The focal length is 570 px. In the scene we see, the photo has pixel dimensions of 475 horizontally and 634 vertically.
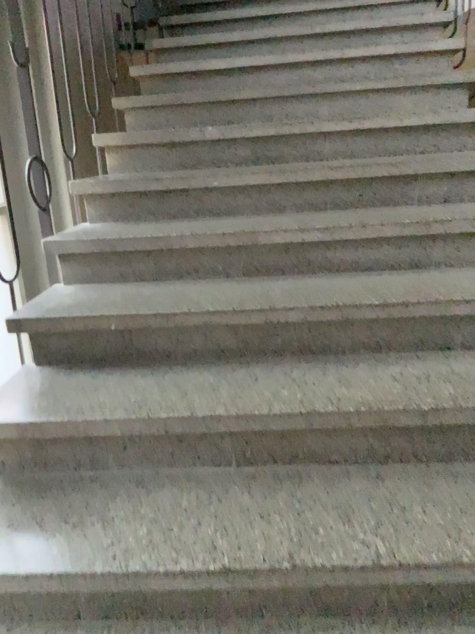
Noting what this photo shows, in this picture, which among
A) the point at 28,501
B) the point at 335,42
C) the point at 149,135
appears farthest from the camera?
the point at 335,42

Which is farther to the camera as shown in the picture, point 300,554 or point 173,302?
point 173,302

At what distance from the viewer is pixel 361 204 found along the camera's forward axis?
2.06 m

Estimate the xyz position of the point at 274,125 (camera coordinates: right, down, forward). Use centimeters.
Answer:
(16, -83, 244)

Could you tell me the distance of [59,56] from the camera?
9.41ft

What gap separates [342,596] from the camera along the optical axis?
1110 mm

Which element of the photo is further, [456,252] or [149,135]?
[149,135]

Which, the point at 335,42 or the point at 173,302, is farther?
the point at 335,42

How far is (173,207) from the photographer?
2.13 metres

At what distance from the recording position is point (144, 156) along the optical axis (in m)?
2.37

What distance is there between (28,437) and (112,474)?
234mm

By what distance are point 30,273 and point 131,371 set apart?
0.94 meters

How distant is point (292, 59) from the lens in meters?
2.74

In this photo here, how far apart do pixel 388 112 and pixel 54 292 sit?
5.04ft

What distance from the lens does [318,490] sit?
128cm

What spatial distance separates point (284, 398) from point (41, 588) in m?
0.66

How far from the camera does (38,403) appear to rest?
1.45m

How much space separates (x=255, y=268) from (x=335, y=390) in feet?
1.88

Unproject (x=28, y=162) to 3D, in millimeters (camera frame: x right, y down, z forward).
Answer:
(-707, -521, 1902)

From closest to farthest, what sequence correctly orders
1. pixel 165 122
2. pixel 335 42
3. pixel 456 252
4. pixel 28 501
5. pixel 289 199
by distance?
pixel 28 501, pixel 456 252, pixel 289 199, pixel 165 122, pixel 335 42

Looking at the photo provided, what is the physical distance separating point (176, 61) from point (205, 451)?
2406mm

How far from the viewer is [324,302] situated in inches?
62.5

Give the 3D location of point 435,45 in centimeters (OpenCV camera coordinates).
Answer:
(91, -125, 260)
